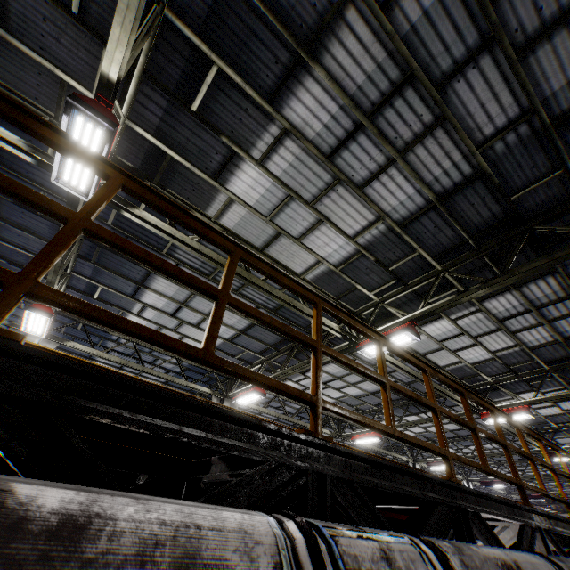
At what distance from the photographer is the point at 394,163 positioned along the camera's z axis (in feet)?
18.0

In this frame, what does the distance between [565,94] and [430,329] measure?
22.3ft

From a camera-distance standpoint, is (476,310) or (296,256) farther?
(476,310)

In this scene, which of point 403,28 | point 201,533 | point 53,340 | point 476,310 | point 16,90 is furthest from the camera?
point 53,340

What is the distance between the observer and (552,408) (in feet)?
44.5

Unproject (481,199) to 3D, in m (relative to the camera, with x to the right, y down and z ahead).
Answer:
(4.06, -1.76, 5.89)

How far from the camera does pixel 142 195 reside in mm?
2086

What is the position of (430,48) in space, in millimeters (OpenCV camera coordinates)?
(2134, -3465, 4176)

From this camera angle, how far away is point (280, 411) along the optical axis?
17.3 meters

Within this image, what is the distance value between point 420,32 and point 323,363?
10.5 m

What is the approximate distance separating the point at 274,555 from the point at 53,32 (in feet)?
22.7

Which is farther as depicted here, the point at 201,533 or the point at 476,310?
the point at 476,310

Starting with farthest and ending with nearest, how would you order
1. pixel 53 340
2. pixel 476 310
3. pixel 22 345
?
pixel 53 340 > pixel 476 310 > pixel 22 345

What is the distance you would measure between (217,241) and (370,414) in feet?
55.0

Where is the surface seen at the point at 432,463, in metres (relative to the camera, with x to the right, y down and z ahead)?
(9.73, 11.79, 18.81)

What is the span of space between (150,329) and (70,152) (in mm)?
1313

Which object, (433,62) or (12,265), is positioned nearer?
(433,62)

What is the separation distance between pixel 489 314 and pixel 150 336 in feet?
32.2

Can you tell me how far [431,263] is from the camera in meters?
7.22

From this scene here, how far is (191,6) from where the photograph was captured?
4.05 metres

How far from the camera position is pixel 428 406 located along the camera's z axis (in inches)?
133

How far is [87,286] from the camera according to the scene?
9328 millimetres

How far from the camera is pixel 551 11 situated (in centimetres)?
379
